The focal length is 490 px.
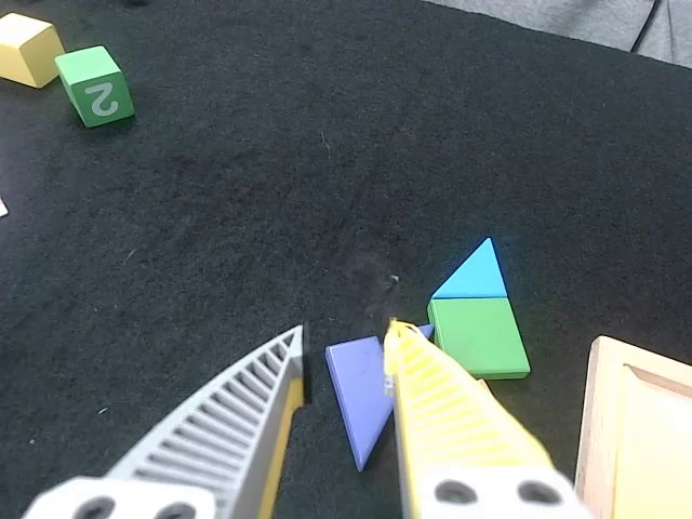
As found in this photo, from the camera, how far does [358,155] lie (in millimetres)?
269

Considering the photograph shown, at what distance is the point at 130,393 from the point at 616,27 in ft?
1.435

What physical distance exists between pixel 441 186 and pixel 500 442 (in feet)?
0.614

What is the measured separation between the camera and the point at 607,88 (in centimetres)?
31.9

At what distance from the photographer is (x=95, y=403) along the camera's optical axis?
0.182m

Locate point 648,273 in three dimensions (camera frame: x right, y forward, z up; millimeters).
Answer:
(148, 232, -9)

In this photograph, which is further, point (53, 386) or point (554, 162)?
point (554, 162)

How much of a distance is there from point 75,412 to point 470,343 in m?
0.151

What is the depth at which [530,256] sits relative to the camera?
23.4 centimetres

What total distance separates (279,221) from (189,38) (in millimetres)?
168

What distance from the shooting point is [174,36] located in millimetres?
326

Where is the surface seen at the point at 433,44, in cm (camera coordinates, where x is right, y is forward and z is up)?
(6.8, 34.0, 14.4)

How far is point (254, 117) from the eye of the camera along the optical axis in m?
0.282

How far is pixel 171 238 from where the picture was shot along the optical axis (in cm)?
22.8

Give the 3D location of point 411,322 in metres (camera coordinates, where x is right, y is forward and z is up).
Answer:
(0.033, 0.209, -0.030)

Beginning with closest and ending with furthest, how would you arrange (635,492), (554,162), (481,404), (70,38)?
1. (481,404)
2. (635,492)
3. (554,162)
4. (70,38)

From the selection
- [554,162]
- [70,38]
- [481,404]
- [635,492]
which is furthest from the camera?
[70,38]

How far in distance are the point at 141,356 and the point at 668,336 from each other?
22.1 cm

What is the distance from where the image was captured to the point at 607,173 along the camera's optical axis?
0.888 ft

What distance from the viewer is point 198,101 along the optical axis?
28.8cm

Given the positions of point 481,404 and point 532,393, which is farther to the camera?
point 532,393

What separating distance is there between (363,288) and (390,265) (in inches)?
0.72

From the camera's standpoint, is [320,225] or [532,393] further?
[320,225]
